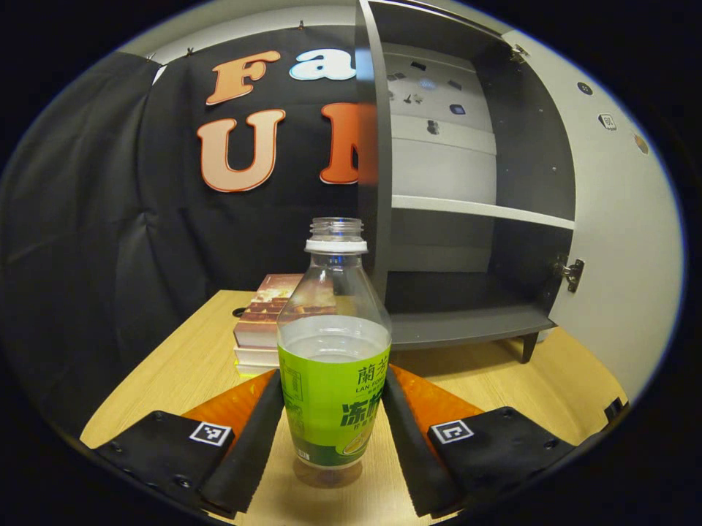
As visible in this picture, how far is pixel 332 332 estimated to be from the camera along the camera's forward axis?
0.10 metres

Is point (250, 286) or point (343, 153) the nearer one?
point (343, 153)

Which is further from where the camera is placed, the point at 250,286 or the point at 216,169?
the point at 250,286

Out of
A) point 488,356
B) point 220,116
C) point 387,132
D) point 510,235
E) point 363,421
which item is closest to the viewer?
point 363,421

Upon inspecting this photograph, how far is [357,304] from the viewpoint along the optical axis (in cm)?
11.1

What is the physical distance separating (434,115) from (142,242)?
3.373ft

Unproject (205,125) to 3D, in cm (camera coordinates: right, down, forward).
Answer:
(-49.4, -56.0, 56.2)

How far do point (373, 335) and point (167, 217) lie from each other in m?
0.91

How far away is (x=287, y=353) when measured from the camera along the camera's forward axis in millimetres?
104

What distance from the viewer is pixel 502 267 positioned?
49.2cm

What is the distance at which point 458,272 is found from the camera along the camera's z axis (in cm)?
54.4

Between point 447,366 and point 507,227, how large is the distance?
385 mm

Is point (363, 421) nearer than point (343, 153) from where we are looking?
Yes

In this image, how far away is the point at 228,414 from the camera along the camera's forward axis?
0.241 feet

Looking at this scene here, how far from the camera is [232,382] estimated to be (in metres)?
0.33

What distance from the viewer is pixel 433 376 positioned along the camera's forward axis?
1.181 ft

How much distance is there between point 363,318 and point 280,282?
16.65 inches

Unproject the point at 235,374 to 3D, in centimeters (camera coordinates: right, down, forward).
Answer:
(-21.1, 23.7, 34.9)

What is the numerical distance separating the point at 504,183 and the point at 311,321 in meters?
0.61

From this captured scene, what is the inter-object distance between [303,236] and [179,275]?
543 millimetres

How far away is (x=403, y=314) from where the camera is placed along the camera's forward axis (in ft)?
1.16

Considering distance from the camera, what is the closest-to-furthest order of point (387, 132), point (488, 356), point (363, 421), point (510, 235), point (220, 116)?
point (363, 421) < point (387, 132) < point (488, 356) < point (510, 235) < point (220, 116)

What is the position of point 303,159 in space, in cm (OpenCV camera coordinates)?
(-13.3, -34.8, 61.8)
